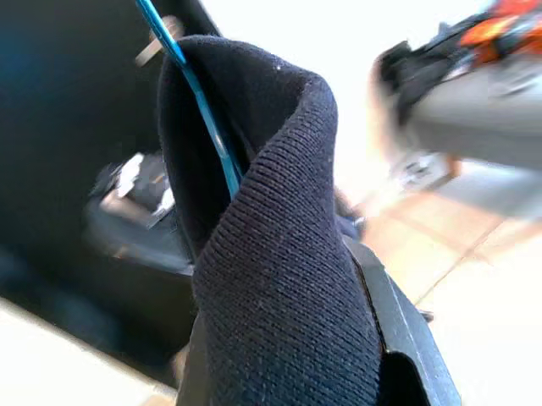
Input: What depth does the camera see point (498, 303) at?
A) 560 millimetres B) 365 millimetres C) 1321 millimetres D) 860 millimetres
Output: D
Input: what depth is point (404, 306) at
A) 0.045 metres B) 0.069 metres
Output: B
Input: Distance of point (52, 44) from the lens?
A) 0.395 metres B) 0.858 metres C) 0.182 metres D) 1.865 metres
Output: B
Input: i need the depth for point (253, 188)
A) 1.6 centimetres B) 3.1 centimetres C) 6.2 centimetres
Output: C
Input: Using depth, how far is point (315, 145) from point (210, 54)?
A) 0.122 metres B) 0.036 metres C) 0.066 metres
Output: C
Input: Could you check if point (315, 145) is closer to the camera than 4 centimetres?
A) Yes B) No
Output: B
